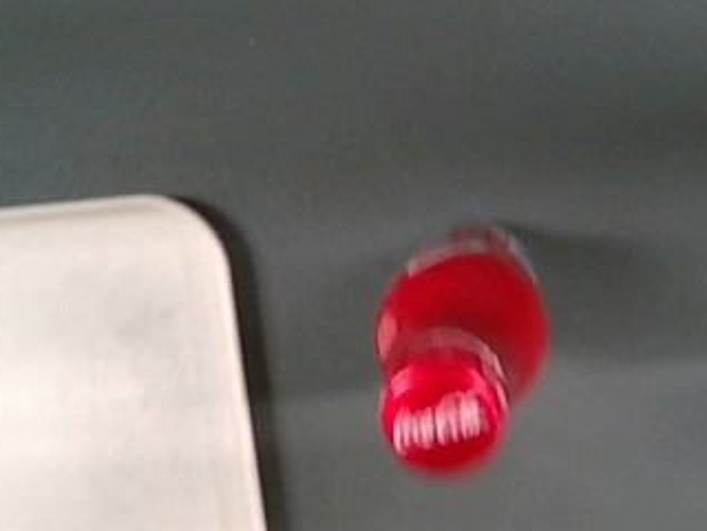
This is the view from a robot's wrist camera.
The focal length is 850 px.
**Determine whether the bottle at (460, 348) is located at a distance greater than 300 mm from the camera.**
No.

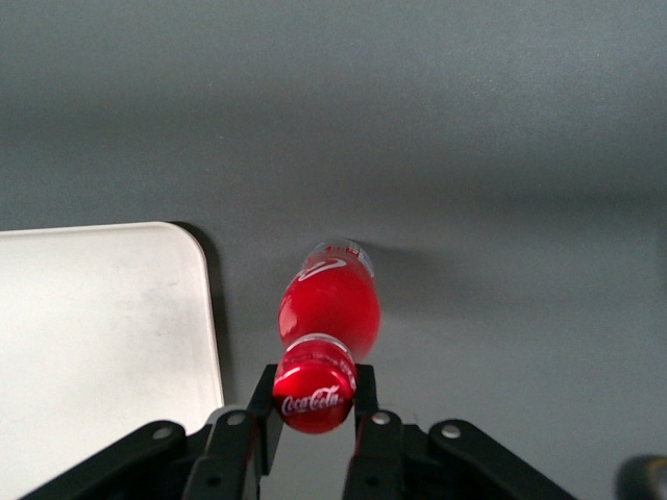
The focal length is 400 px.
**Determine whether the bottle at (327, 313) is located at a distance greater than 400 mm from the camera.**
No.

